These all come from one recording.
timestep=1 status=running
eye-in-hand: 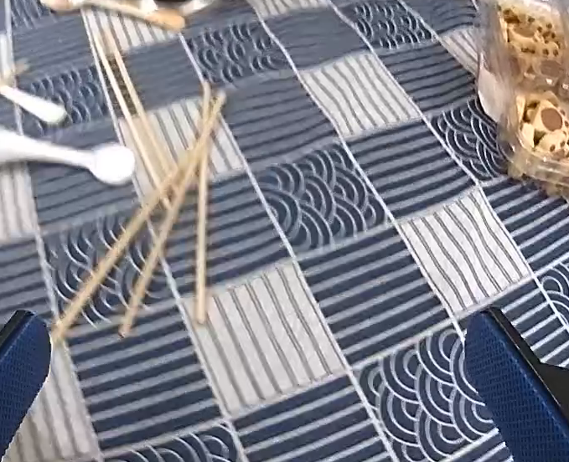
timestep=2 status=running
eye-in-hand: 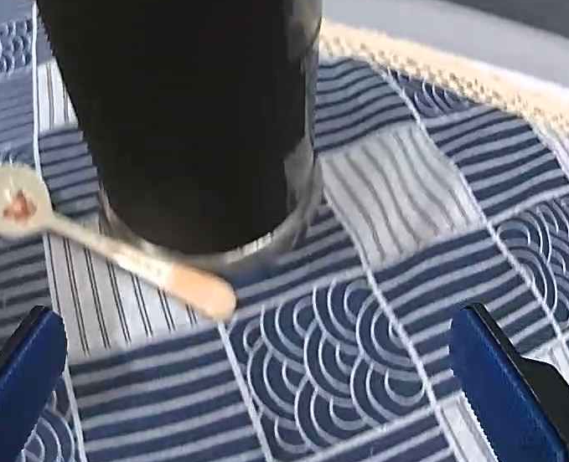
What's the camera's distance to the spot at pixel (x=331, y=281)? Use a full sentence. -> By my estimate, the spot at pixel (x=331, y=281) is 239 millimetres from the camera.
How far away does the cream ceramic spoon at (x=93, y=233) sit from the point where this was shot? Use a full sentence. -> The distance from the camera to the cream ceramic spoon at (x=93, y=233) comes out to 247 millimetres.
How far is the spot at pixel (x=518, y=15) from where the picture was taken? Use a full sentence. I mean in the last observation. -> From the lens, the spot at pixel (x=518, y=15) is about 335 millimetres away.
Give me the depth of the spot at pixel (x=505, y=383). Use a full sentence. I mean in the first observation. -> From the lens, the spot at pixel (x=505, y=383) is about 95 millimetres away.
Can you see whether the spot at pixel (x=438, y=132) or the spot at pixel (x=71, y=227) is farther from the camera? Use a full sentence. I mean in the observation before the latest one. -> Between the spot at pixel (x=438, y=132) and the spot at pixel (x=71, y=227), the one lying at greater depth is the spot at pixel (x=438, y=132).
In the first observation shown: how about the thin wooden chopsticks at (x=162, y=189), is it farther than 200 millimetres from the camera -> Yep
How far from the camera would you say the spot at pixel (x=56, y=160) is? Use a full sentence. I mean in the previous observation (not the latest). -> The camera depth at the spot at pixel (x=56, y=160) is 332 millimetres.
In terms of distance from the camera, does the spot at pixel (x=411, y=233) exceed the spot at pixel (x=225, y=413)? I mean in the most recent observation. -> Yep
